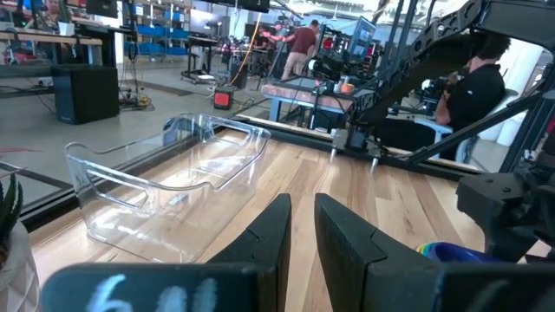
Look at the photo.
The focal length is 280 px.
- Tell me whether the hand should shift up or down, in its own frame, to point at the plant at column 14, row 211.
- In the tool frame, the vertical direction toward the plant at column 14, row 211 is down.
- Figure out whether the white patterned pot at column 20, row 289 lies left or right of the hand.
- I'm going with left.
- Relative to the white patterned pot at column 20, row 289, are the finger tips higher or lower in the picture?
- The finger tips are higher in the picture.
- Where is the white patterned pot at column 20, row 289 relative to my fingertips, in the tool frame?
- The gripper should go 13.8 cm left, 5.3 cm down and 1.1 cm forward.
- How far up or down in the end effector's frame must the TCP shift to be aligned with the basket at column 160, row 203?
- The TCP, moving up or down in the end effector's frame to center on the basket at column 160, row 203, needs to go 8.4 cm down.
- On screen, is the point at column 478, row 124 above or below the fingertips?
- In the picture, the point at column 478, row 124 is above the fingertips.
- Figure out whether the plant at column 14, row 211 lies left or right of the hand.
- I'm going with left.
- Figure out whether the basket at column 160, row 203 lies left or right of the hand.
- I'm going with left.
